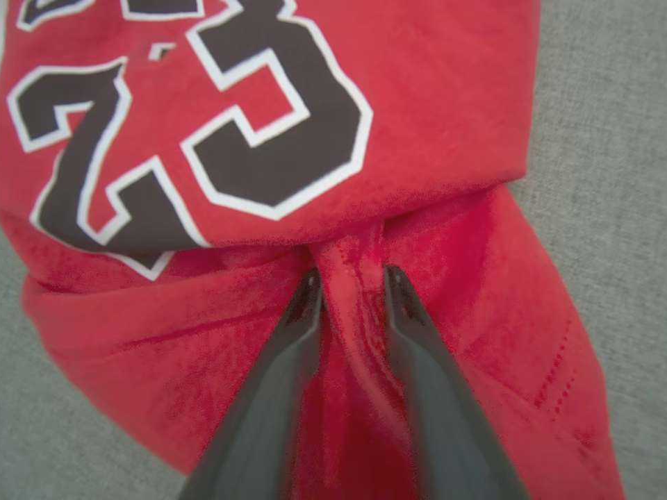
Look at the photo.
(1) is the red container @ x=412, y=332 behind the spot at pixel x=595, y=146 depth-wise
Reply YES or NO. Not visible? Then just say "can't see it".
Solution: can't see it
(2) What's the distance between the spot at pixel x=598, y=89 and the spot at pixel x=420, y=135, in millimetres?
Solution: 90
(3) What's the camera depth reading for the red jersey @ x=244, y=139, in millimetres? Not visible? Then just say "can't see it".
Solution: 82
